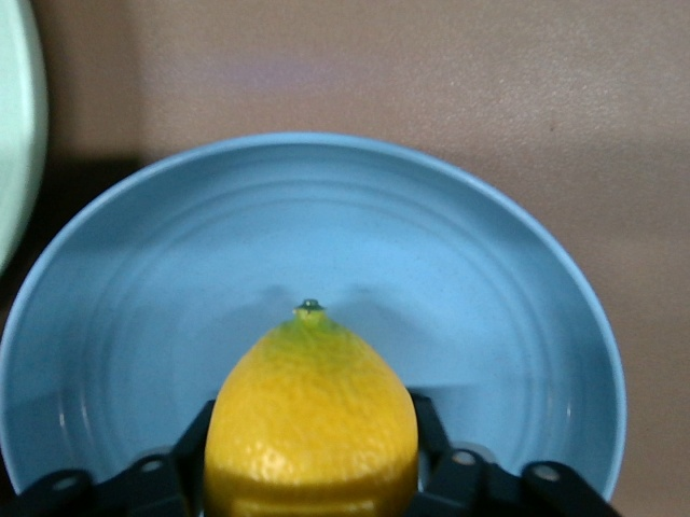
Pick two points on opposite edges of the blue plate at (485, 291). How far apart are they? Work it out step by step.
Actual size ≈ 17.2 cm
Edge pixels: (11, 310), (606, 319)
Size in pixels = √((606 - 11)² + (319 - 310)²) = 595 px
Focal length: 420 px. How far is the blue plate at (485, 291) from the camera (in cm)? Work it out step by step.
Depth = focal length × actual size / size in pixels = 420 × 17.2 / 595 = 12.1 cm
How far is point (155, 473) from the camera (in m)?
0.106
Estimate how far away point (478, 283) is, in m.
0.133
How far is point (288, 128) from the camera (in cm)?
13.2
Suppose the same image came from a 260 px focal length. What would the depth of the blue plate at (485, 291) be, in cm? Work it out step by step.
Depth = focal length × actual size / size in pixels = 260 × 17.2 / 595 = 7.5 cm
